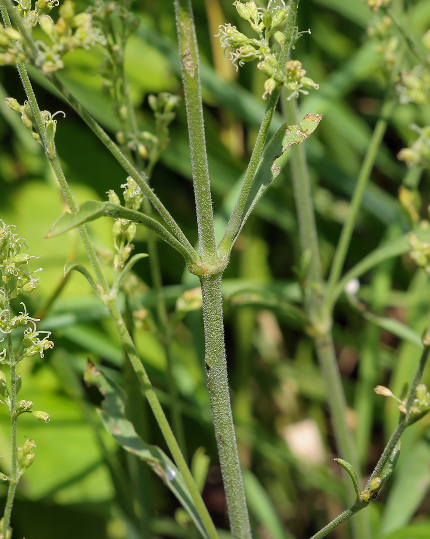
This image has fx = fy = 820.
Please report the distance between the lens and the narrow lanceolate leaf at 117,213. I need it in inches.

It's 7 in away.

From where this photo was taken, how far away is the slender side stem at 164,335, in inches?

It's 10 in away.

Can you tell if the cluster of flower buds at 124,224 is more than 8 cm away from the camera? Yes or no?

Yes.

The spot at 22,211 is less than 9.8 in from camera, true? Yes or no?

No.

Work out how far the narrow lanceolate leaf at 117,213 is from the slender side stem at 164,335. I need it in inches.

3 in or so.

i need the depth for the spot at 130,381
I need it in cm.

24 cm, roughly.

